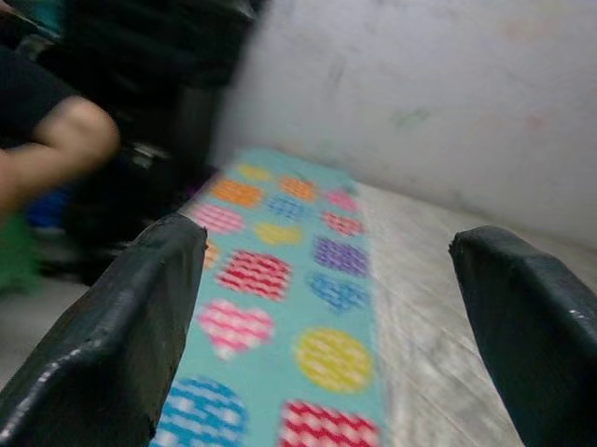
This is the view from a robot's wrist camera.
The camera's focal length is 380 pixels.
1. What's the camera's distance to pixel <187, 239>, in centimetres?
Approximately 8.5cm
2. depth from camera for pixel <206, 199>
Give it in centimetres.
Approximately 99.1cm
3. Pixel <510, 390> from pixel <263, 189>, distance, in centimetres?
Approximately 107.7cm
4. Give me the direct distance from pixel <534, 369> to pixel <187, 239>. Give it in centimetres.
Approximately 7.3cm
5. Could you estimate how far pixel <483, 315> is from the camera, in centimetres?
Approximately 8.9cm
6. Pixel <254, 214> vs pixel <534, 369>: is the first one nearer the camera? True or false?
False
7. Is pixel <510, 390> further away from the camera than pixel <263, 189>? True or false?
False
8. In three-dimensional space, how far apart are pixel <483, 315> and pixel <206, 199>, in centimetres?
Approximately 94.8cm
